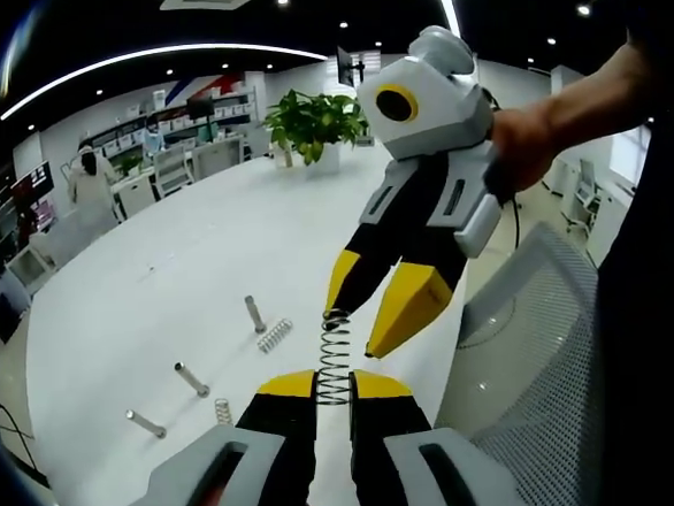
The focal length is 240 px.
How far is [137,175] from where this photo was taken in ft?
7.47

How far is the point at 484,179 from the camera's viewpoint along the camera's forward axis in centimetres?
10.7

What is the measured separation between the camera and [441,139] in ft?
0.42

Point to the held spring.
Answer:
(334,359)

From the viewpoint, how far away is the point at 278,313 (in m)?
0.32

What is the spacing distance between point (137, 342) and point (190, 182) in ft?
9.62

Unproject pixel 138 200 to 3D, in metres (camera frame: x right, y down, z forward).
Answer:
(-2.248, -0.615, 2.037)

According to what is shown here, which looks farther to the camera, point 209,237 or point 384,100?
point 209,237

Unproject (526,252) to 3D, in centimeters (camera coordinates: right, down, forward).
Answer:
(22.3, -0.3, 22.4)

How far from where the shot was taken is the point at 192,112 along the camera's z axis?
9.994 feet

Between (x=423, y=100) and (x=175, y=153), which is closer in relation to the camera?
(x=423, y=100)

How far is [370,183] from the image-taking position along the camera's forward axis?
0.77 meters

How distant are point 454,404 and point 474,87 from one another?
0.962 ft

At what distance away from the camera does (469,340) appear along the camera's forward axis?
0.27 meters

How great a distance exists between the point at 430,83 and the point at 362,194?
58.4 centimetres

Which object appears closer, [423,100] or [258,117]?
[423,100]

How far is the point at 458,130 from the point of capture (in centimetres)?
11.4
